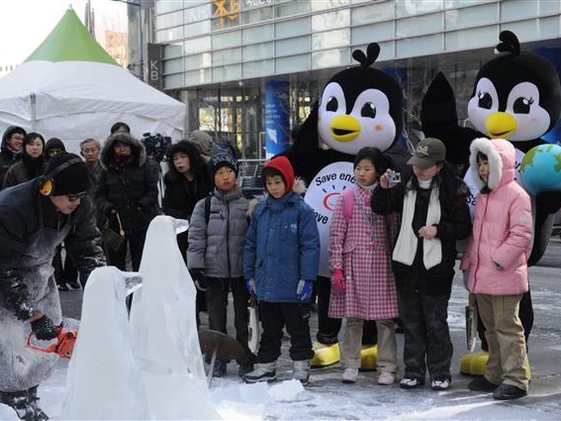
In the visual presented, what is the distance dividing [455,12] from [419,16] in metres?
1.63

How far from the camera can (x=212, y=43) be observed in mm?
37168

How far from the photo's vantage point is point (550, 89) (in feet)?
20.8

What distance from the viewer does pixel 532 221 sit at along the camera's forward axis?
18.8 ft

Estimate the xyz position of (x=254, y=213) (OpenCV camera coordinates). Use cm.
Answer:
(-19, 2, 590)

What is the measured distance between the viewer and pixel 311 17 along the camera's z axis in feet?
107

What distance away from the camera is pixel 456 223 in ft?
18.3

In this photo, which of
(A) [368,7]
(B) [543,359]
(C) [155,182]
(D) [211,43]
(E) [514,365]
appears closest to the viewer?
(E) [514,365]

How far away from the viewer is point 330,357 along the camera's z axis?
6.37 meters

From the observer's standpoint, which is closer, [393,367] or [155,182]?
[393,367]

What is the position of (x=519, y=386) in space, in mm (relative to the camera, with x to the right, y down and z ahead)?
(1559, 1147, 5346)

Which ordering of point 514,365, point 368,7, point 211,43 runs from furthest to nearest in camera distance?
point 211,43 > point 368,7 > point 514,365

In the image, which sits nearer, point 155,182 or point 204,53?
point 155,182

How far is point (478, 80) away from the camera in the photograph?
6.58 meters

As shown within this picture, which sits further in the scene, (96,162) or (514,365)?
(96,162)

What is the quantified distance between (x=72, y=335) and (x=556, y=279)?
28.0ft

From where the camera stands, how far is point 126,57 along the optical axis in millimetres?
59770

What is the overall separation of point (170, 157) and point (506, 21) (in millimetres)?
20336

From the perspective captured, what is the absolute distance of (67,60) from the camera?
12.6 meters

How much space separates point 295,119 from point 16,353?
97.1 feet

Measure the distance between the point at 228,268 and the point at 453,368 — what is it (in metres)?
1.90

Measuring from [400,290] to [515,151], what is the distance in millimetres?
1436

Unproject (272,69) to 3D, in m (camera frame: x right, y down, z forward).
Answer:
(-0.33, -5.81, 33.90)
